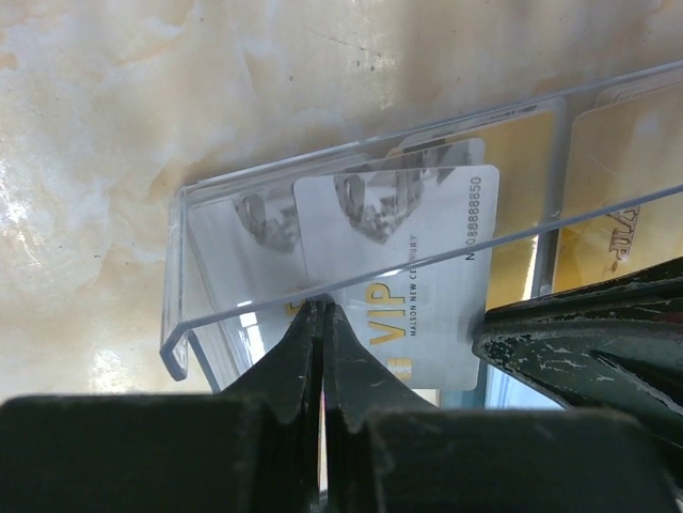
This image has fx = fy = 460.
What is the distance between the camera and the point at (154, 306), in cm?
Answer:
approx. 14.5cm
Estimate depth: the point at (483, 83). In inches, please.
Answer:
approx. 5.5in
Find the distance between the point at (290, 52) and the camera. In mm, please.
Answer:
approx. 118mm
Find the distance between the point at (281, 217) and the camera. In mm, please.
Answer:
approx. 124mm
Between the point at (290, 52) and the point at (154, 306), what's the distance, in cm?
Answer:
approx. 8.7cm
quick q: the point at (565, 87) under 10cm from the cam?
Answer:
no
